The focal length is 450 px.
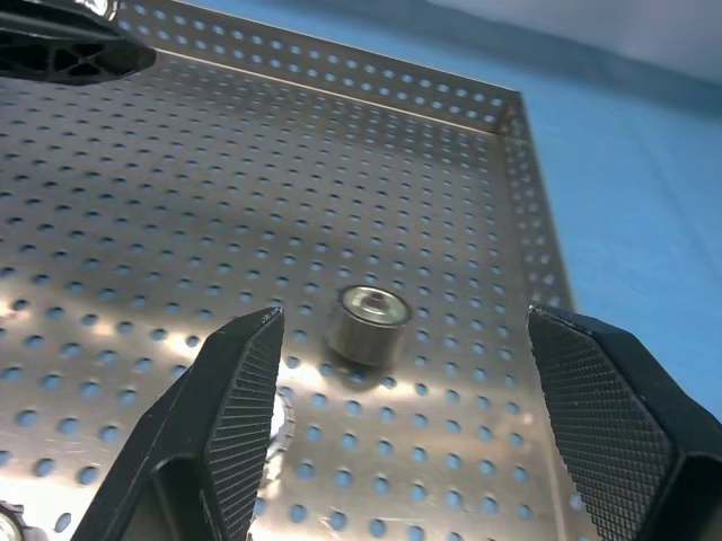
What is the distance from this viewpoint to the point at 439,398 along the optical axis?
0.22 metres

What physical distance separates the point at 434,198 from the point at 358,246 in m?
0.09

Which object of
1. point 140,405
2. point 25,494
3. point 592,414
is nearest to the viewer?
point 592,414

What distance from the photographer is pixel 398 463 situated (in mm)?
193

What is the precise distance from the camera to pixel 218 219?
0.887 ft

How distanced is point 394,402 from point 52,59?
0.20 m

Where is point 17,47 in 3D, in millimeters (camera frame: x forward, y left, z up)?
(166, 124, 82)

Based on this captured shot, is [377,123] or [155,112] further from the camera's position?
[377,123]

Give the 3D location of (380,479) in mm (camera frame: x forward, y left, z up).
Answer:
(187, -12, -89)

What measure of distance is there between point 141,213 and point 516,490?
0.24 meters

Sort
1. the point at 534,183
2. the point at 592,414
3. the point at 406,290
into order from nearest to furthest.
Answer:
the point at 592,414
the point at 406,290
the point at 534,183

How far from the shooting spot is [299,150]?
338mm

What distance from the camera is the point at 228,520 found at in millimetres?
66

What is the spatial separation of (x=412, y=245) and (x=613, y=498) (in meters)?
0.23

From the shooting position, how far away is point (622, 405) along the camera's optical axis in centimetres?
6.8

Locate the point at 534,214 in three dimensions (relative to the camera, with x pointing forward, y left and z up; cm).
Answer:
(30.4, -12.4, 3.7)

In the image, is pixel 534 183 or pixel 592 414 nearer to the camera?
pixel 592 414

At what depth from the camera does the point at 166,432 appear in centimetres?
6.1

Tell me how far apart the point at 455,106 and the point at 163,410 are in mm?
393

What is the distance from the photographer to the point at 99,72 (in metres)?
0.19

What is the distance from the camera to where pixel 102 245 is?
0.778ft

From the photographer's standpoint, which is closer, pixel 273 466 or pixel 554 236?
pixel 273 466

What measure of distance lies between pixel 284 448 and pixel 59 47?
183 mm
